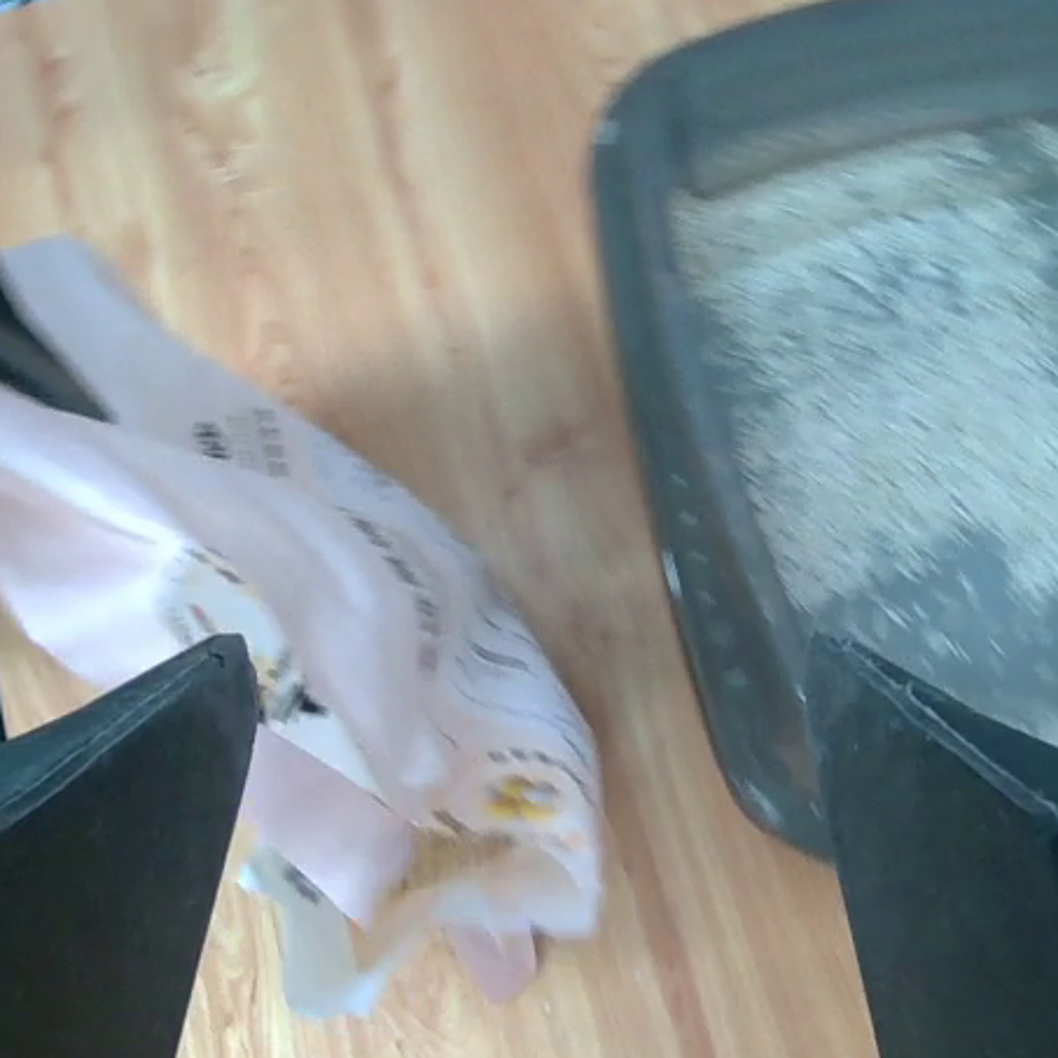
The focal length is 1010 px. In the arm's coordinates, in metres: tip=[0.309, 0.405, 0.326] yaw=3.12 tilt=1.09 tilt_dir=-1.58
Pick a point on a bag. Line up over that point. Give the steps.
Bag: pixel (185, 521)
Where the gripper would land: (549, 727)
Error right in the image ≈ -0.055 m
Error up in the image ≈ 0.027 m
Image right, in the arm's axes = (cos(yaw), sin(yaw)) = (cos(3.12), sin(3.12)) = (-1.000, 0.022)
Image up, in the arm's axes = (-sin(yaw), cos(yaw)) = (-0.022, -1.000)
Move = error right · image right + error up · image up = -0.055 · (-1.000, 0.022) + 0.027 · (-0.022, -1.000) = (0.054, -0.028) m
Target = tip + move = (0.309, 0.405) + (0.054, -0.028) = (0.363, 0.377) m
Length of the move = √(0.054² + (-0.028)²) = 0.061 m
Lined up to begin with (within 0.02 m)? 0.061 ≥ 0.02, so no
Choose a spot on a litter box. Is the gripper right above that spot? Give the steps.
Litter box: pixel (1010, 451)
Where the gripper would land: (549, 727)
Error right in the image ≈ 0.208 m
Error up in the image ≈ 0.120 m
Image right, in the arm's axes = (cos(yaw), sin(yaw)) = (cos(3.12), sin(3.12)) = (-1.000, 0.022)
Image up, in the arm's axes = (-sin(yaw), cos(yaw)) = (-0.022, -1.000)
Move = error right · image right + error up · image up = 0.208 · (-1.000, 0.022) + 0.120 · (-0.022, -1.000) = (-0.211, -0.115) m
Target = tip + move = (0.309, 0.405) + (-0.211, -0.115) = (0.098, 0.290) m
Length of the move = √((-0.211)² + (-0.115)²) = 0.240 m
Lined up (within 0.02 m)? 0.240 ≥ 0.02, so no
